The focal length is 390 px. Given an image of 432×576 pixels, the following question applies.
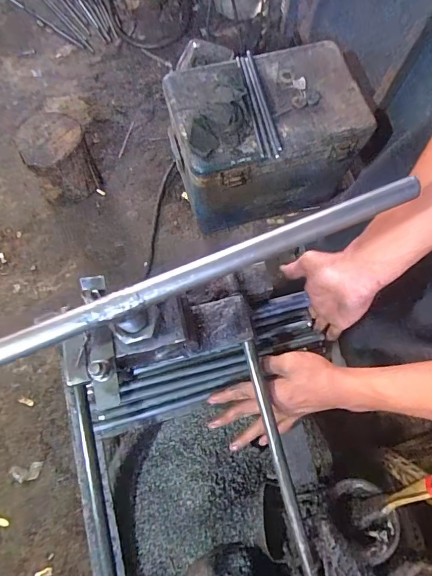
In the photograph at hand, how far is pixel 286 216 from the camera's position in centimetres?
132.8

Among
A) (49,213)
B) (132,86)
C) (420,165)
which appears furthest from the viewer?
(132,86)

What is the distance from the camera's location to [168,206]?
4.361 feet

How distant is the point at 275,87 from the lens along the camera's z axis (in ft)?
3.316

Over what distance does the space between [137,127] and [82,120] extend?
0.654 feet

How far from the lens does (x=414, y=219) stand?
0.375 meters

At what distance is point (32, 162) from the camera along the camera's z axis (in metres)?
1.138

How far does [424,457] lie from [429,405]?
84.4 centimetres

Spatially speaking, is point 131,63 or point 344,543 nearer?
point 344,543

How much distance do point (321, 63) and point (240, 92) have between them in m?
0.269

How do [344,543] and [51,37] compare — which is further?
[51,37]

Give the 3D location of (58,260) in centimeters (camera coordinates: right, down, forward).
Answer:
(-51.0, -9.3, 129.2)

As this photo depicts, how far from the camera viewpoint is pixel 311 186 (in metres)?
1.157

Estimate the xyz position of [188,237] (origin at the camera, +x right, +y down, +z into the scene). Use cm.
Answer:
(-9.0, -17.1, 131.5)

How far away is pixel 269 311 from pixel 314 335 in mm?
69

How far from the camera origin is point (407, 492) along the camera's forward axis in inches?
16.83

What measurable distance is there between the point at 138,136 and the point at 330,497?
1.304 meters

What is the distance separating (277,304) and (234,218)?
73.6 cm

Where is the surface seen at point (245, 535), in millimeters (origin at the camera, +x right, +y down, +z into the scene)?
(70, 577, 912)

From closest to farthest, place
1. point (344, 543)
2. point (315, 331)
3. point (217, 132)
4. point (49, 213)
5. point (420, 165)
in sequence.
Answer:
point (420, 165) < point (344, 543) < point (315, 331) < point (217, 132) < point (49, 213)

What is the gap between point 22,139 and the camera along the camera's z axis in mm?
1164

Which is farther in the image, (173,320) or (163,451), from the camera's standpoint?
(163,451)

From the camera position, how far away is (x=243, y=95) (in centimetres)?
96.8
